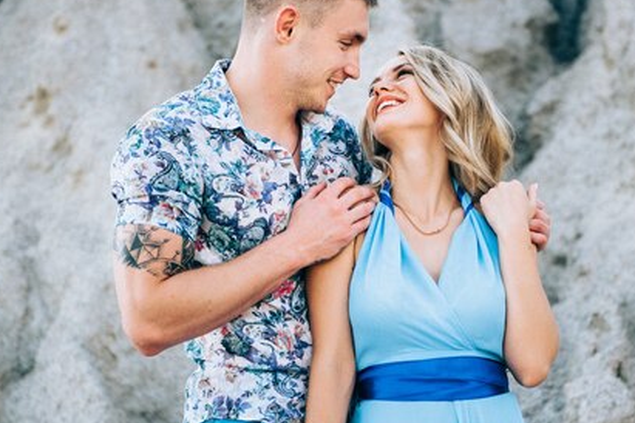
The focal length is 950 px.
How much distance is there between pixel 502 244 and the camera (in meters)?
3.13

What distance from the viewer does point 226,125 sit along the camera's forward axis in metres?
3.01

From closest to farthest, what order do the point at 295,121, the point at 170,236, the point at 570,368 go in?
the point at 170,236 < the point at 295,121 < the point at 570,368

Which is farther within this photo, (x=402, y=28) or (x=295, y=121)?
(x=402, y=28)

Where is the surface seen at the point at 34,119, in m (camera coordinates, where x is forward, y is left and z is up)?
(5.55, 1.62, 0.52)

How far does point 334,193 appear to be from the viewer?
123 inches

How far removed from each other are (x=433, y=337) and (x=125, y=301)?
96 cm

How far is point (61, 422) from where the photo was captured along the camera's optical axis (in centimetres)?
447

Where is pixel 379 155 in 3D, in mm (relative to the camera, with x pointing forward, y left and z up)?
(3573, -233, 212)

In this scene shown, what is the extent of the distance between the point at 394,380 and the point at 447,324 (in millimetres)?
245

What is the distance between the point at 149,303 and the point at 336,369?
0.61 meters

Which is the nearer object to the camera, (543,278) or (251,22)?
(251,22)

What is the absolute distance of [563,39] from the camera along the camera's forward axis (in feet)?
19.2

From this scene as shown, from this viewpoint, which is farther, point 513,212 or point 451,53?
point 451,53

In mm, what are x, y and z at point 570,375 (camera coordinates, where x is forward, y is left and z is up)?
(4269, -1159, -752)

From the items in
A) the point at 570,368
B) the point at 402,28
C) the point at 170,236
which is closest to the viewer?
the point at 170,236

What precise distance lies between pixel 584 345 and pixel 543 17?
2.33 meters

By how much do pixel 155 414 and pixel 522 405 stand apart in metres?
1.76

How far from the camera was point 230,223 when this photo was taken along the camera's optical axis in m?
2.96

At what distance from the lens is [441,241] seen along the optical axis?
3.28 m

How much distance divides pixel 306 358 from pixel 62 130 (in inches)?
118

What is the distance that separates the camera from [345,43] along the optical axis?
3.31m

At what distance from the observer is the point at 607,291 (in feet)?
14.7
